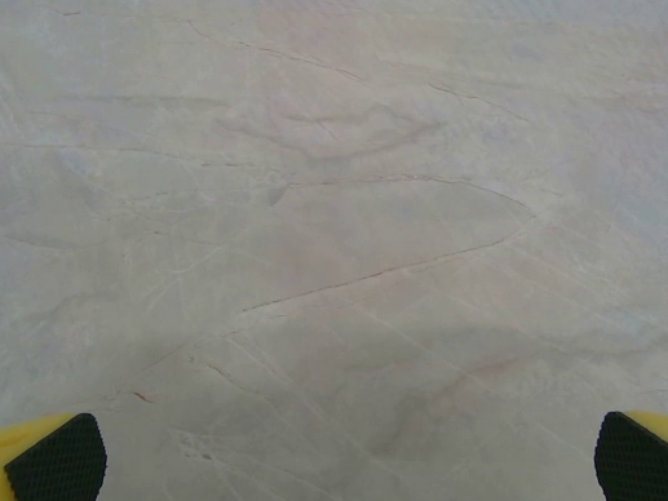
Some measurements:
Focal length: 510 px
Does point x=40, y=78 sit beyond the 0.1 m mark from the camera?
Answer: Yes.
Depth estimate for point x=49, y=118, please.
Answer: Approximately 22 cm.
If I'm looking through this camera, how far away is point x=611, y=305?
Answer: Approximately 17 cm.
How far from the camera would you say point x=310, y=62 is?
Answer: Approximately 25 cm.
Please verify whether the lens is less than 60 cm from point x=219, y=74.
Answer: Yes.
